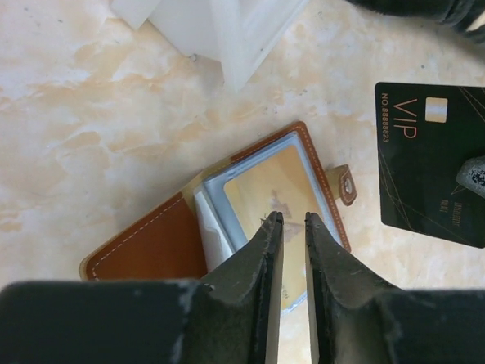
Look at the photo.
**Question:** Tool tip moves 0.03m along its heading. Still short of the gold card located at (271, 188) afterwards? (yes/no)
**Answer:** yes

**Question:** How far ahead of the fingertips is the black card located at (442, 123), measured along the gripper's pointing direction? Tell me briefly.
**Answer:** Still 0.030m.

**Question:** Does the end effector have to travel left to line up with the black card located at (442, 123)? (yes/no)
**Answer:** no

